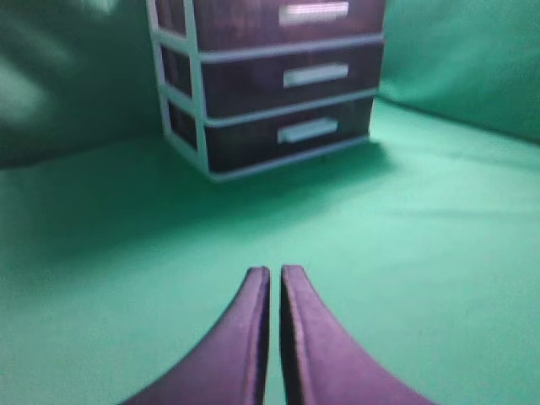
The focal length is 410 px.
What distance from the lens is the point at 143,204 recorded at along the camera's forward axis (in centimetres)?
58.1

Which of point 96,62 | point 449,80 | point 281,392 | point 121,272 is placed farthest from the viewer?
point 449,80

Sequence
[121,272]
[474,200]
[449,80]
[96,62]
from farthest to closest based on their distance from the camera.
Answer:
1. [449,80]
2. [96,62]
3. [474,200]
4. [121,272]

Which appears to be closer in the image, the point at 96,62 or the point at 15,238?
the point at 15,238

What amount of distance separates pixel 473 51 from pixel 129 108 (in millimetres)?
660

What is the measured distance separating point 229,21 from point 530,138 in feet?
1.928

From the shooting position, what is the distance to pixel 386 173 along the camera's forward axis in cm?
67.1

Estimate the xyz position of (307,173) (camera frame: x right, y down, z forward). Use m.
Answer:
(0.061, -0.025, 0.670)

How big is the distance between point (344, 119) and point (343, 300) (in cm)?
40.1

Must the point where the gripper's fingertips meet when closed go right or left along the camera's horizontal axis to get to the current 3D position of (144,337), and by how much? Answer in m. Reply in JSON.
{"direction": "left", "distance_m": 0.115}

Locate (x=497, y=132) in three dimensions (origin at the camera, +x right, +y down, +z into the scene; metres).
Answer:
(0.443, -0.111, 0.817)

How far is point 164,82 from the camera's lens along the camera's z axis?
0.741 metres

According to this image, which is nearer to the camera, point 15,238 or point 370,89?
point 15,238

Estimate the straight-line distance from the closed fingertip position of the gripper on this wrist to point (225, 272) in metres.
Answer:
0.344

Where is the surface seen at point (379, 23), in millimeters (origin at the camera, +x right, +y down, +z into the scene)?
(177, -268, 678)

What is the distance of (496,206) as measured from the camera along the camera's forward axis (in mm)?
582

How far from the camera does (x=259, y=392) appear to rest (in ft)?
0.206

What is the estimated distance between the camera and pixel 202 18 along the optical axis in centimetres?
53.5

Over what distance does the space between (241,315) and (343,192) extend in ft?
1.760

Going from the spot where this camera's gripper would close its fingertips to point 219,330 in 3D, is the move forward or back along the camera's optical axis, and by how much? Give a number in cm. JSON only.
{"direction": "back", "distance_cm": 3.6}

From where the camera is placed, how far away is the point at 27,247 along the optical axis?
0.492m

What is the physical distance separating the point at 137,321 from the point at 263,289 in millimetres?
333

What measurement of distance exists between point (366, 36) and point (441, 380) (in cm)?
52.2

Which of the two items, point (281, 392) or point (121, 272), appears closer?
point (281, 392)

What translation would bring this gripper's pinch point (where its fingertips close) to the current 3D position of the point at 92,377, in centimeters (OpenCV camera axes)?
(-14.6, 12.1, 21.9)

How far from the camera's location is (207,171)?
65.0cm

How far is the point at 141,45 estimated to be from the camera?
734mm
